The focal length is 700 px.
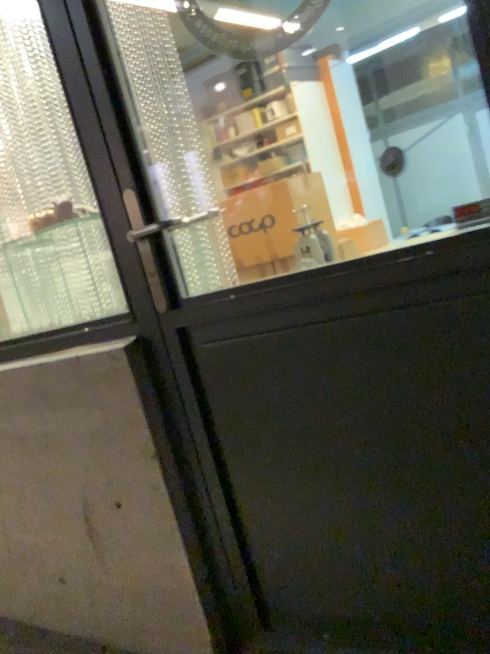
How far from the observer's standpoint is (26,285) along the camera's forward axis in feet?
7.89

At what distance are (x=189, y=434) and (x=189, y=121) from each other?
1000 millimetres

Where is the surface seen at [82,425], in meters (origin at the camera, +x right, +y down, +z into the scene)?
(-0.40, 0.24, 1.73)

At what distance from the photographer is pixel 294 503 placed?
155 cm

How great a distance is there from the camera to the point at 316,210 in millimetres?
3845

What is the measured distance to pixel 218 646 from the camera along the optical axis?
1.73m

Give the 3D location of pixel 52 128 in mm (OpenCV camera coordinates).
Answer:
(-670, -692, 2404)

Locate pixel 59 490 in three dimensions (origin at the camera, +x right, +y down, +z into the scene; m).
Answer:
(-0.49, 0.43, 1.84)

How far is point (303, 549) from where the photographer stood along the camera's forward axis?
157 centimetres

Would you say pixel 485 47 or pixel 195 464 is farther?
pixel 195 464

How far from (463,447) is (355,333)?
0.29m

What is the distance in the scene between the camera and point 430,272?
1.28 m

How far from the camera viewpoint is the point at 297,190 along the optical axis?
3.74 metres

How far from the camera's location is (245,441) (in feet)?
5.15

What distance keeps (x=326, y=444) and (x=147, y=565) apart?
0.61 metres

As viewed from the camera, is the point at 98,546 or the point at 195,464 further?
the point at 98,546

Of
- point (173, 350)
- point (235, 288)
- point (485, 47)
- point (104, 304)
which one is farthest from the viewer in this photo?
point (104, 304)

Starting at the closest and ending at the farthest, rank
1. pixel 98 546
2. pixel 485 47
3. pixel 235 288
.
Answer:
pixel 485 47 < pixel 235 288 < pixel 98 546

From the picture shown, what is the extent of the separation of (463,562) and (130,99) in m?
1.25

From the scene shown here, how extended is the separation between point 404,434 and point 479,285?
0.33 metres

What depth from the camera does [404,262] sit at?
4.24ft

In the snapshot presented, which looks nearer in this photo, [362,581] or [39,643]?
[362,581]

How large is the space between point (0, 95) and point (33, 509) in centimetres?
142
